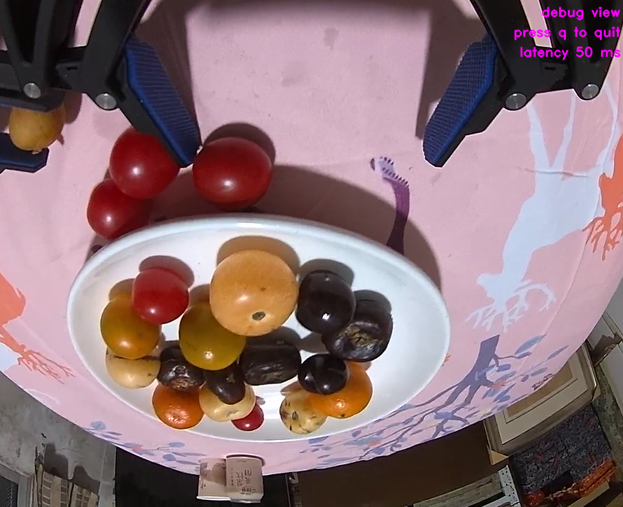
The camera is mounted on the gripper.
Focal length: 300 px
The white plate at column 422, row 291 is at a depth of 13.9 cm.
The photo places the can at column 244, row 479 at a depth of 39.1 cm.
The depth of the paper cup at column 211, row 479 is 40.4 cm.
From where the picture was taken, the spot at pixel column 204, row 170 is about 10.2 cm away.
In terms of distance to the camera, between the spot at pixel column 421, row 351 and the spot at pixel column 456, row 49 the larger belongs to the spot at pixel column 421, row 351.
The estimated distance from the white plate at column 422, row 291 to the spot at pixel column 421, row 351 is 7.5 cm.
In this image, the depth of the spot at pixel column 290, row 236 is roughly 13.7 cm.
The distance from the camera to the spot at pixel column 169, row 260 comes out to 14.2 cm.
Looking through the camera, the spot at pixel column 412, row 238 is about 16.0 cm away.
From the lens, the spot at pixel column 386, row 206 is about 14.5 cm away.
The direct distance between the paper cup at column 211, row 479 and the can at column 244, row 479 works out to 7.3 cm.
